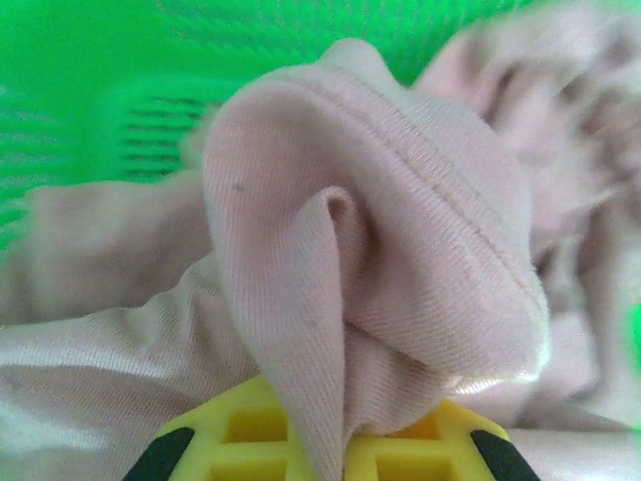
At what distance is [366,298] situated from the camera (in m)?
0.07

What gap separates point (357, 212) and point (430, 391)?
0.102 feet

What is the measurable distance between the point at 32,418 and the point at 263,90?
0.387 ft

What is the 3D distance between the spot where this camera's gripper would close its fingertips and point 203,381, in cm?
4.0

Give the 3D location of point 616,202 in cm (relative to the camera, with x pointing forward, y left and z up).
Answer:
(19.5, -14.6, 1.9)

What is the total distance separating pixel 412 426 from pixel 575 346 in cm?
14.8

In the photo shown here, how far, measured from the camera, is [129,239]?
15.4 centimetres

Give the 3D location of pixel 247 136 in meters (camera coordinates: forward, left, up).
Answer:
(0.069, 0.014, 0.018)

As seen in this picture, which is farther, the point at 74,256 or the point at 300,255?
the point at 74,256

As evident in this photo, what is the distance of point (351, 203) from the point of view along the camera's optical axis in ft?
0.21

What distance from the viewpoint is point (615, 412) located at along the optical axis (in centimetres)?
16.7

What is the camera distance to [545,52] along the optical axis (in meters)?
0.16

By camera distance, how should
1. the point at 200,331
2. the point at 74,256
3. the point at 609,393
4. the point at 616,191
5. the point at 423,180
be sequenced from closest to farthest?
the point at 423,180, the point at 200,331, the point at 74,256, the point at 609,393, the point at 616,191

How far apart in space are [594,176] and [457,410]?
0.18 m

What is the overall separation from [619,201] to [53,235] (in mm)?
255

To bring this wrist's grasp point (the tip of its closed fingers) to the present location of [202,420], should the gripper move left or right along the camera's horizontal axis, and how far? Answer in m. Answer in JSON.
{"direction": "left", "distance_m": 0.022}

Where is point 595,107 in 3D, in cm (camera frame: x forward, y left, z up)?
(18.5, -12.9, 6.4)

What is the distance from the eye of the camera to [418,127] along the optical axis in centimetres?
6.1

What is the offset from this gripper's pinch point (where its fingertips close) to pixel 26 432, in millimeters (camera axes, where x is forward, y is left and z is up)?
(21, 89, -21)

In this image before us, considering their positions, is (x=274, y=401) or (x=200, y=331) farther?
(x=200, y=331)

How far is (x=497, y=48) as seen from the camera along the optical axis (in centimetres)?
15.4

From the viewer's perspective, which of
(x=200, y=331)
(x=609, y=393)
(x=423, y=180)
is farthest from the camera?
(x=609, y=393)

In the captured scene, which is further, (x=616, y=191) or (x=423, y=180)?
(x=616, y=191)

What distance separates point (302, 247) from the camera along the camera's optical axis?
6.3 cm

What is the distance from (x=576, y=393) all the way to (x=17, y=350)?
0.698 ft

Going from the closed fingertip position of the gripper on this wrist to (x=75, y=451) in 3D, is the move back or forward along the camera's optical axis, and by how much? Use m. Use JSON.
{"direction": "forward", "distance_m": 0.024}

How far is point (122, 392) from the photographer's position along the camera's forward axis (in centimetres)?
11.4
